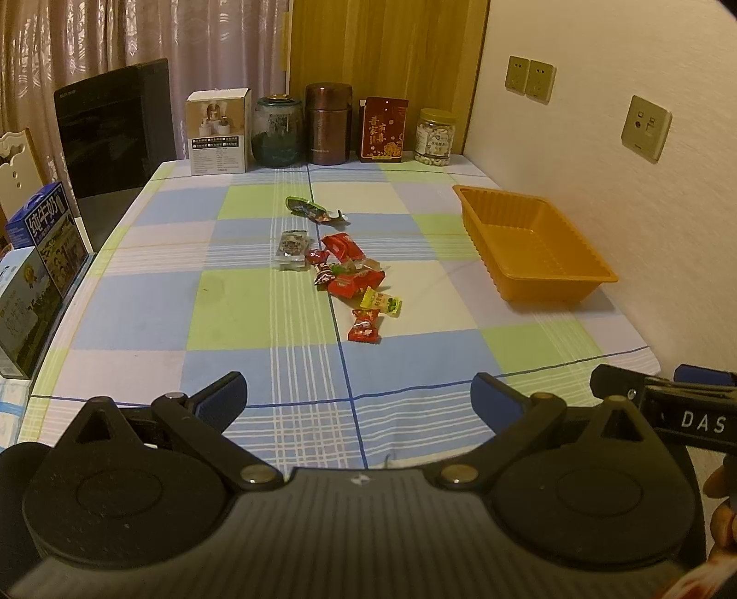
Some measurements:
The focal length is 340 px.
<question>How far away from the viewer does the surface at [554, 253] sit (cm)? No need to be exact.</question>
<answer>I'd say 55 cm.</answer>
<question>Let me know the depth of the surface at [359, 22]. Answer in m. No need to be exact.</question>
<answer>I'd estimate 0.64 m.</answer>
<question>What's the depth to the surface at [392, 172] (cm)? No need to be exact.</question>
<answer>I'd estimate 78 cm.</answer>
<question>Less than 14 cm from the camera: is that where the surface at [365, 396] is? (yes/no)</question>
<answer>no</answer>
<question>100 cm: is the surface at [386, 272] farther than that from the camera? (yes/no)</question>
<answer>no</answer>
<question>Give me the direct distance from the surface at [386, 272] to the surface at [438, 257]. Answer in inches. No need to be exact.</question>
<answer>Roughly 4 in.</answer>
